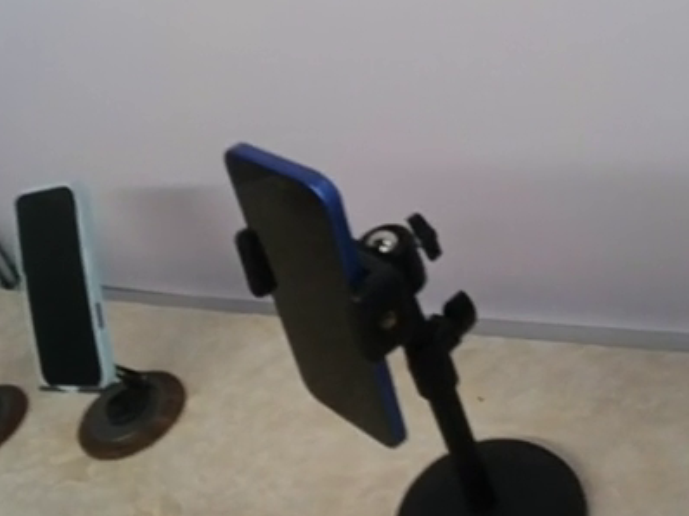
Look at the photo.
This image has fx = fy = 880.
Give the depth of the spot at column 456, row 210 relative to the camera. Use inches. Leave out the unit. 24.6
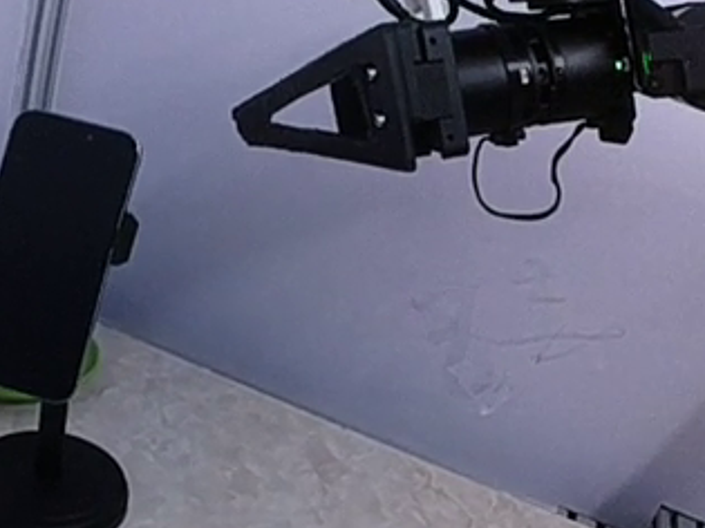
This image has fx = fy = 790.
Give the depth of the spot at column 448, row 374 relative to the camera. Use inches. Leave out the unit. 28.9
